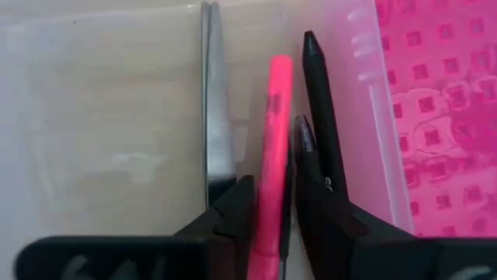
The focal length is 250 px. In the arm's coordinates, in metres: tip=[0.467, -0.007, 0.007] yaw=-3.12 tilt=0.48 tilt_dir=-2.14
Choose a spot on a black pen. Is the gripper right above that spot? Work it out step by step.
Black pen: pixel (320, 117)
Going straight down, the gripper lands at: (274, 183)
Error right in the picture ≈ 0.014 m
Error up in the picture ≈ 0.028 m
Picture right, in the arm's axes = (cos(yaw), sin(yaw)) = (cos(-3.12), sin(-3.12)) = (-1.000, -0.022)
Picture up, in the arm's axes = (-sin(yaw), cos(yaw)) = (0.022, -1.000)
Move = error right × picture right + error up × picture up = 0.014 × (-1.000, -0.022) + 0.028 × (0.022, -1.000) = (-0.013, -0.028) m
New position = tip + move = (0.467, -0.007) + (-0.013, -0.028) = (0.454, -0.035) m
Length of the move = √((-0.013)² + (-0.028)²) = 0.031 m
Lined up (within 0.02 m)? 0.031 ≥ 0.02, so no
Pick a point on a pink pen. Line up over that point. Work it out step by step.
Pink pen: pixel (273, 133)
Going straight down, the gripper lands at: (274, 183)
Error right in the picture ≈ -0.008 m
Error up in the picture ≈ 0.020 m
Picture right, in the arm's axes = (cos(yaw), sin(yaw)) = (cos(-3.12), sin(-3.12)) = (-1.000, -0.022)
Picture up, in the arm's axes = (-sin(yaw), cos(yaw)) = (0.022, -1.000)
Move = error right × picture right + error up × picture up = -0.008 × (-1.000, -0.022) + 0.020 × (0.022, -1.000) = (0.008, -0.020) m
New position = tip + move = (0.467, -0.007) + (0.008, -0.020) = (0.475, -0.027) m
Length of the move = √(0.008² + (-0.020)²) = 0.022 m
Already lined up (within 0.02 m)? 0.022 ≥ 0.02, so no
